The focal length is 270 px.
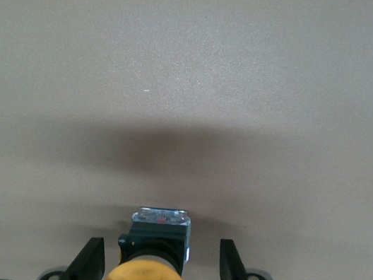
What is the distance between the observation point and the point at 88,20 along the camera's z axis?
0.570 feet

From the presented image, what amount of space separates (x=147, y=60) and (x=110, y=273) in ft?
0.41

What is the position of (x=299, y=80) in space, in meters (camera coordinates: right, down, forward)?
(0.072, -0.038, 0.178)

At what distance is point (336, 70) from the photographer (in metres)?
0.18

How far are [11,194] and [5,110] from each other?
5.8cm

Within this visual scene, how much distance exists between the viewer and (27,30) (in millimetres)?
174

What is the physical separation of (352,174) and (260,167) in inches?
2.44

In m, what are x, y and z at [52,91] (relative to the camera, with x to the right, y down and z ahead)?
(-0.088, -0.032, 0.178)

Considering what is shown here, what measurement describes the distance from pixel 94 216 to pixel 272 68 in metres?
0.15

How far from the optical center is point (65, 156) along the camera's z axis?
182mm

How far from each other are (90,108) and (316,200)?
0.16 m

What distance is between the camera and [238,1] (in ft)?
0.57

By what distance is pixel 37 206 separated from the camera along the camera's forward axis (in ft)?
0.61

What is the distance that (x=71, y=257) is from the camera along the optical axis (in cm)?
18.9

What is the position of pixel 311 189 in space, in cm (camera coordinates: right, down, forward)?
(8.5, 3.4, 18.5)

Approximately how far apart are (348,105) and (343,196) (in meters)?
0.06

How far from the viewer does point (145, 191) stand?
0.605ft

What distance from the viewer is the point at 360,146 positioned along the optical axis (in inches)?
7.16
